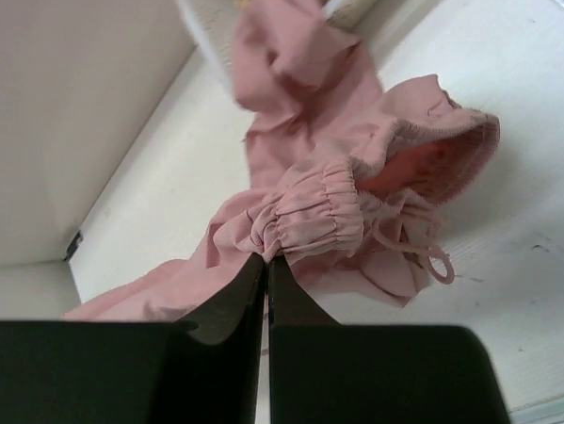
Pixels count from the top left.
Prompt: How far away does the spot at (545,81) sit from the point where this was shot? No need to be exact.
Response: 35 cm

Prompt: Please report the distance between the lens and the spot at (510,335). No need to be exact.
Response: 37 cm

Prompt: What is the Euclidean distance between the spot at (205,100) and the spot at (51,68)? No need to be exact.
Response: 24 cm

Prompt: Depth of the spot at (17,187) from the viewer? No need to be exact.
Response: 76 cm

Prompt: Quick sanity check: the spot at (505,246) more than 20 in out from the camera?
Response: no

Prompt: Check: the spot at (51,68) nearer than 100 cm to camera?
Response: yes

